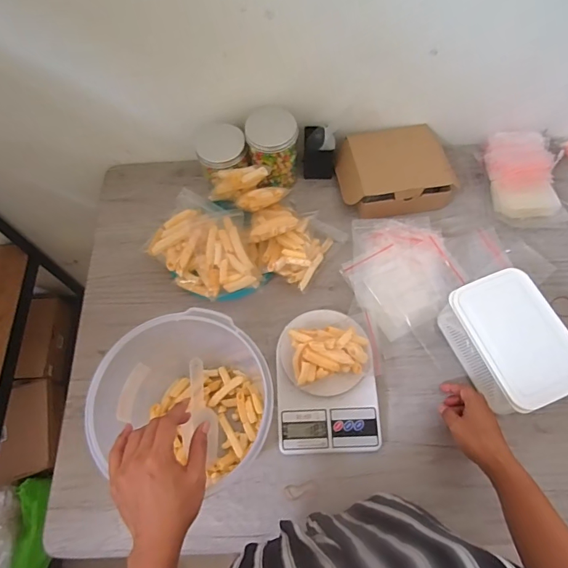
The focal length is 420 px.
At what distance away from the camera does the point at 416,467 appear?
61.0 cm

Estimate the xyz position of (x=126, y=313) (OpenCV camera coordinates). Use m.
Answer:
(-0.277, 0.052, 0.735)

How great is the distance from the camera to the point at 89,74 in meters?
0.703

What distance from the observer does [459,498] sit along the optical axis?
23.13 inches

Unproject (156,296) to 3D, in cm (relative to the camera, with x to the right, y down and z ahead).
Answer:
(-22.8, 2.2, 74.9)

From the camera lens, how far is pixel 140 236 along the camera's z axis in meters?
0.807

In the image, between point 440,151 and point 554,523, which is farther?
point 440,151

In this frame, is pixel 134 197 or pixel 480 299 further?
pixel 134 197

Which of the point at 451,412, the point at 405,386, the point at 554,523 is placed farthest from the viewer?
the point at 405,386

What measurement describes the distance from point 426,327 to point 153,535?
1.642 ft

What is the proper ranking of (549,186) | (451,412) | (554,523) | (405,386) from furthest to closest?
1. (549,186)
2. (405,386)
3. (451,412)
4. (554,523)

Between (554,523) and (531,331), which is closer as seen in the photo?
(554,523)

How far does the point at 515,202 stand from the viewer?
763 millimetres

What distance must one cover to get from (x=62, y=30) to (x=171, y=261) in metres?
0.387

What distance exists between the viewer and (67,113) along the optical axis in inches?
29.70

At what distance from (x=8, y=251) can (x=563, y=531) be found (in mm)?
1256

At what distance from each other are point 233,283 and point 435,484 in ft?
1.398

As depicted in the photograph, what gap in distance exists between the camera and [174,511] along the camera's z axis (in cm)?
40.2

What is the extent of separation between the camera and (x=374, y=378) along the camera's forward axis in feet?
2.117

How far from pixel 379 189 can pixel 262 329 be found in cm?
31.9

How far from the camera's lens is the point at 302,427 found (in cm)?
62.8

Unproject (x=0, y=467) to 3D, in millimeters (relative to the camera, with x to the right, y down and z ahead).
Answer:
(-790, 513, 1154)

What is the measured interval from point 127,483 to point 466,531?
0.454 m
